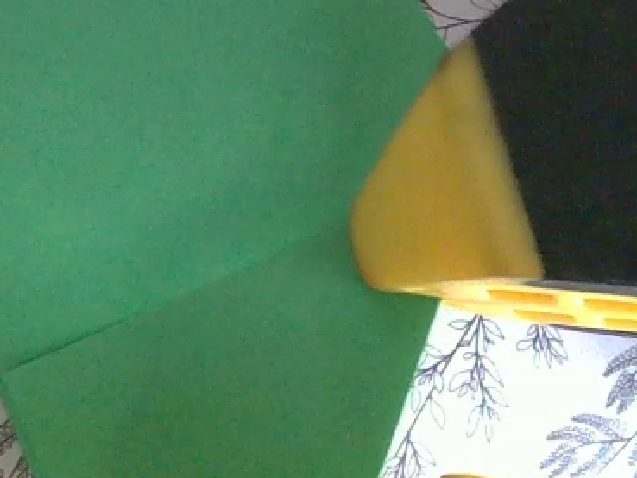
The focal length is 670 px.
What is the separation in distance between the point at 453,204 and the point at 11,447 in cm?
9.2

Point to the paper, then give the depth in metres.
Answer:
(138, 111), 0.136 metres

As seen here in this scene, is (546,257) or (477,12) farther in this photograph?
(477,12)

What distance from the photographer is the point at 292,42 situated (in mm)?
151

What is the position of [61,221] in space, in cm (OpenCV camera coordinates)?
(-5.0, -0.3, 12.7)

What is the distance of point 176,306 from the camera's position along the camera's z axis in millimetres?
128

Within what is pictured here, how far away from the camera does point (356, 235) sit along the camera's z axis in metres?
0.119

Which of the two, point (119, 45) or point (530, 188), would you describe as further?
point (119, 45)

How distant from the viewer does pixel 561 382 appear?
0.576 feet

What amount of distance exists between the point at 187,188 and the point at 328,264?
32 mm

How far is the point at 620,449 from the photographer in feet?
0.584

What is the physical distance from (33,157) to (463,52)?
0.272 feet

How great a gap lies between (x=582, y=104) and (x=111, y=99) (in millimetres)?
90

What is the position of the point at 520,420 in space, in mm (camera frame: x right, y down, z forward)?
(49, 44, 168)

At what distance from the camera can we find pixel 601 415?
0.178 meters

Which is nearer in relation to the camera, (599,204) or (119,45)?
(599,204)

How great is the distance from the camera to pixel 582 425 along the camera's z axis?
0.175 metres

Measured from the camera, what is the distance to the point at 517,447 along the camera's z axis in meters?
0.166
